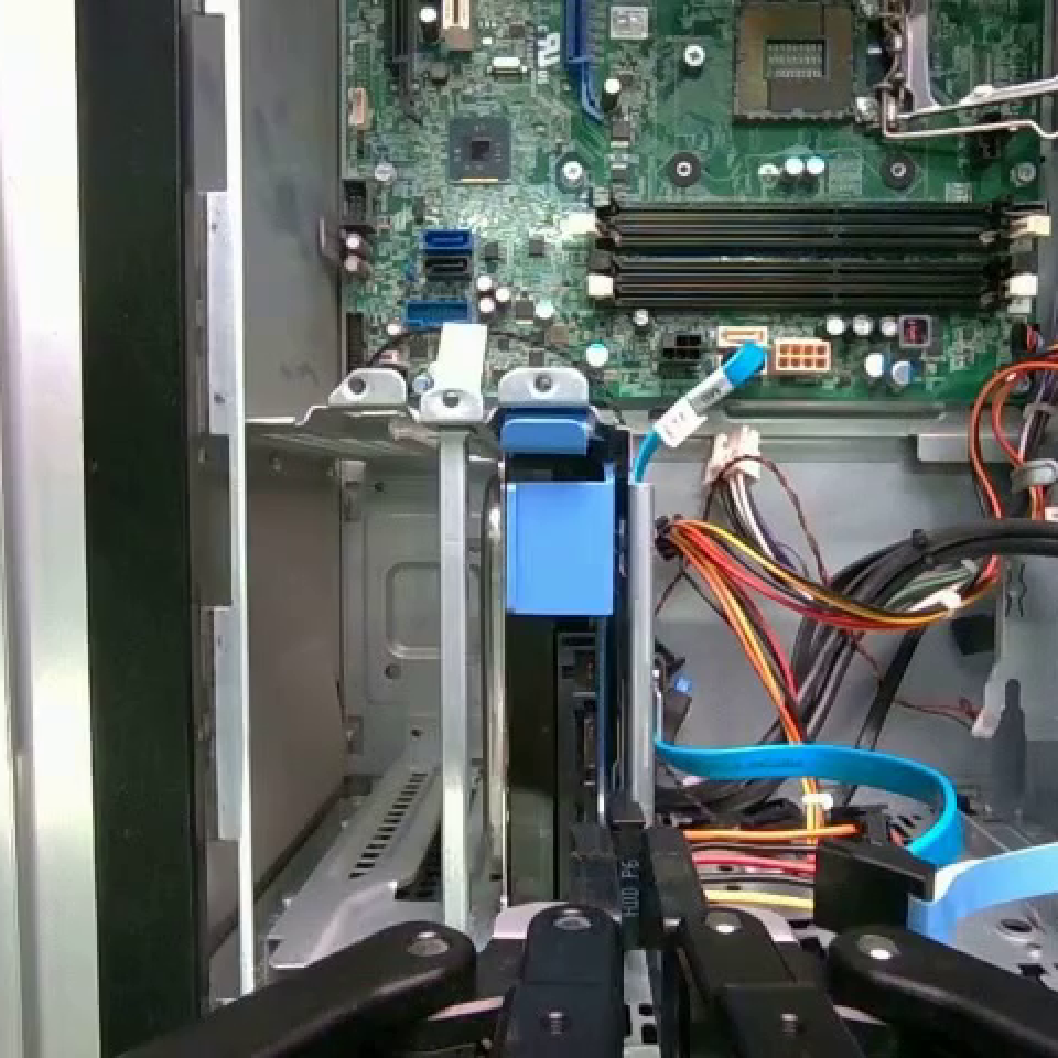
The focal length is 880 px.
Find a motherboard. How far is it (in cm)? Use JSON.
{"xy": [640, 186], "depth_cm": 30.3}
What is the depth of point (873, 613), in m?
0.254
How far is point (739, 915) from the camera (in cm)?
11.5
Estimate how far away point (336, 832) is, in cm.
26.3
